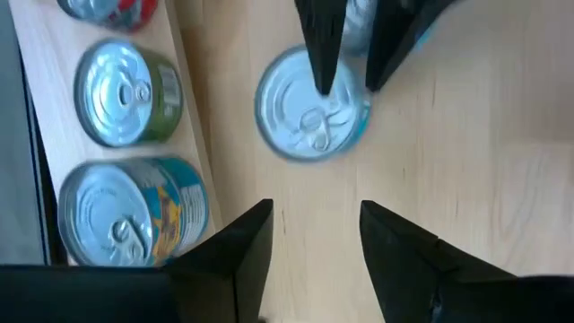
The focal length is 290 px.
**Question:** Say whether the blue-labelled tin at pixel x=312, y=117 is less than 20cm from the pincer tips. Answer yes or no.
**Answer:** Yes.

